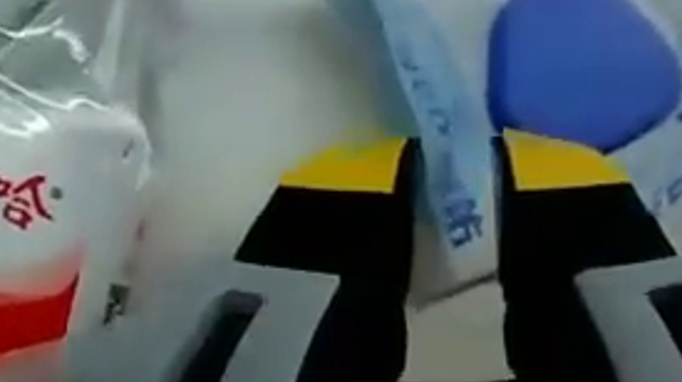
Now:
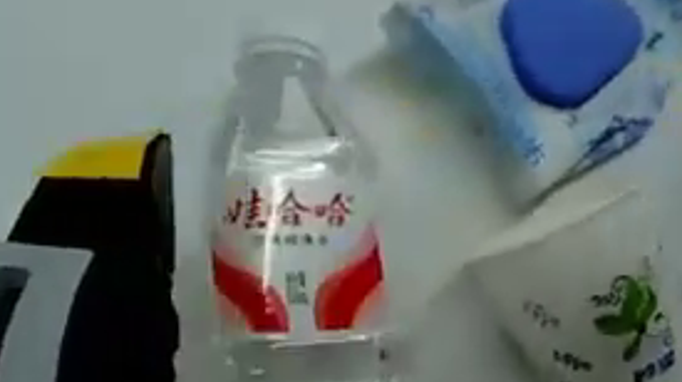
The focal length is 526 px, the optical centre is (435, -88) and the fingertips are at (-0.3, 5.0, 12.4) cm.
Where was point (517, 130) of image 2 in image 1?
[450, 179]
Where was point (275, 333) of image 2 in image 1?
out of view
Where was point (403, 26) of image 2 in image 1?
out of view
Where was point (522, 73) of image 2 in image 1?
[496, 99]
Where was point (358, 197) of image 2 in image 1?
[76, 198]
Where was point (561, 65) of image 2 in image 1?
[558, 106]
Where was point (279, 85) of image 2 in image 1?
out of view
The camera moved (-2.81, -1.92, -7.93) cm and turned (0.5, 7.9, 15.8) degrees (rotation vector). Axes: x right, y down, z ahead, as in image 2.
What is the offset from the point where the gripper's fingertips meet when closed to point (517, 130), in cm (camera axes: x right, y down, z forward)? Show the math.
Match in image 1: (450, 179)
Lens distortion: large, but it has little effect on this depth
Corrected for the turn = (450, 179) rotated by (-0.5, -7.9, -15.8) degrees = (451, 179)
Parallax in x = 451 − 517 = -66 px
Pixels from centre = 451 − 435 = 16 px
Depth = (focal length × move right − pixels from centre × move ahead) ÷ parallax = (526 × (-2.81) − 16 × (-7.93)) ÷ (-66) = (-1478.06 − (-126.88)) ÷ (-66) = -1351.18 ÷ (-66) = 20.5 cm
Right of the camera ≈ 3.4 cm
Down from the camera ≈ 9.1 cm
Offset = (right, down, depth) − fingertips = (3.4, 9.1, 20.5) − (-0.3, 5.0, 12.4) = (3.7, 4.1, 8.1) cm
If I closed now, would that point be between the fingertips? no
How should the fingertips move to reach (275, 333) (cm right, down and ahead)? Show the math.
Match in image 1: out of view, so can't triangulate
Depth ≈ 9.1 cm
Right of the camera ≈ -3.8 cm
Down from the camera ≈ 10.0 cm
Offset = (right, down, depth) − fingertips = (-3.8, 10.0, 9.1) − (-0.3, 5.0, 12.4) = (-3.5, 5.0, -3.3) cm
If I closed now, would that point be between the fingertips? no
